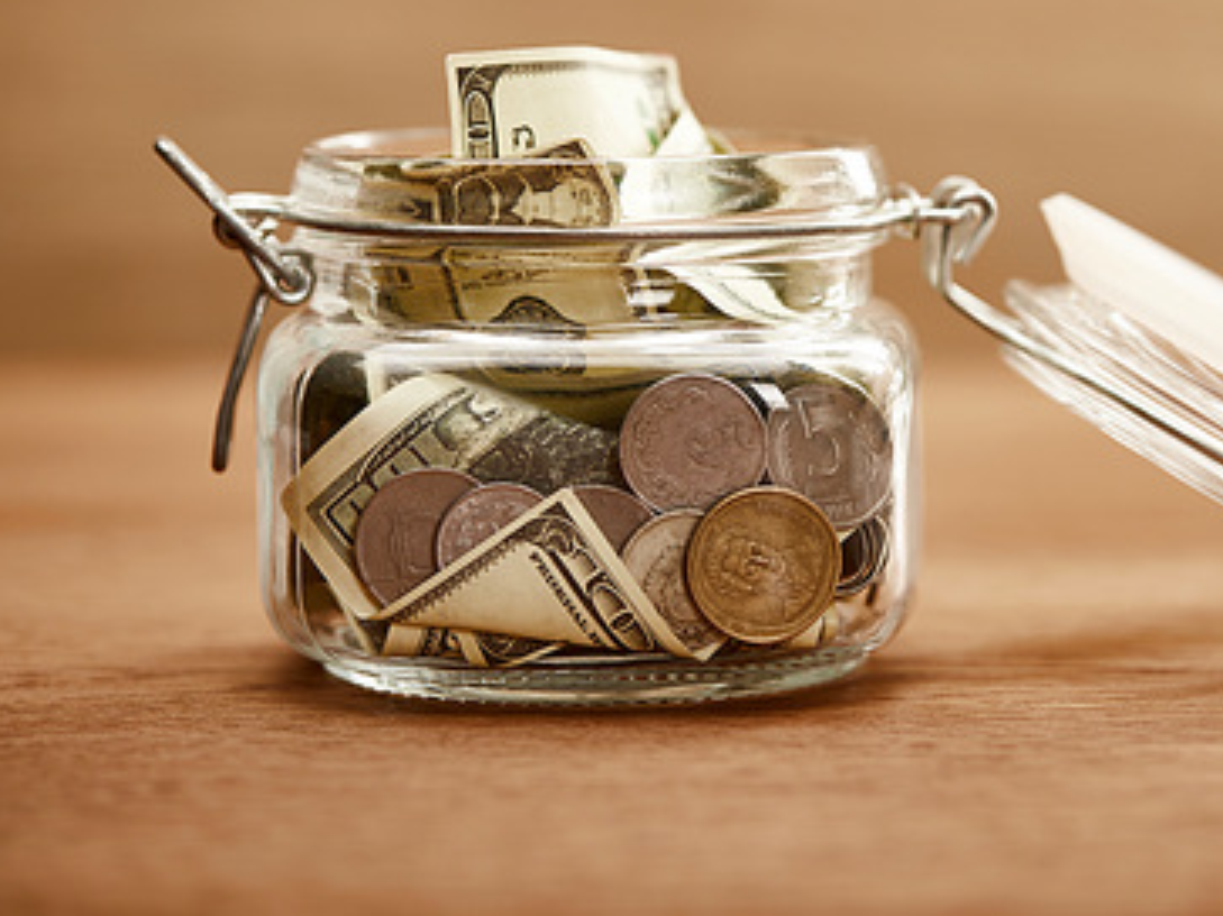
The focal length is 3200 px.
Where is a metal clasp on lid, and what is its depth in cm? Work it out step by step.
Position in the image: (267, 271)
Endpoints: (173, 143), (224, 469)
Span in the image = √((224 - 173)² + (469 - 143)²) = 330 px
True span ≈ 5.1 cm
Distance from the camera = focal length × true span / span in the image = 3200 × 5.1 / 330 = 49.5 cm
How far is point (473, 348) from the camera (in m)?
0.470
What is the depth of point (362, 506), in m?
0.467
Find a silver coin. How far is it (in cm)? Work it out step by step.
Position in the image: (668, 577)
Endpoints: (651, 520), (699, 651)
Span in the image = √((699 - 651)² + (651 - 520)²) = 140 px
True span ≈ 2.0 cm
Distance from the camera = focal length × true span / span in the image = 3200 × 2.0 / 140 = 45.7 cm
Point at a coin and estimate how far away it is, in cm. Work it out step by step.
Position in the image: (763, 564)
Endpoints: (719, 628), (810, 500)
Span in the image = √((810 - 719)² + (628 - 500)²) = 157 px
True span ≈ 2.3 cm
Distance from the camera = focal length × true span / span in the image = 3200 × 2.3 / 157 = 46.9 cm
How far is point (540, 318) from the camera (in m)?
0.471
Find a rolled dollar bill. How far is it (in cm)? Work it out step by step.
Position in the image: (560, 99)
Endpoints: (449, 102), (682, 99)
Span in the image = √((682 - 449)² + (102 - 99)²) = 233 px
True span ≈ 3.7 cm
Distance from the camera = focal length × true span / span in the image = 3200 × 3.7 / 233 = 50.8 cm
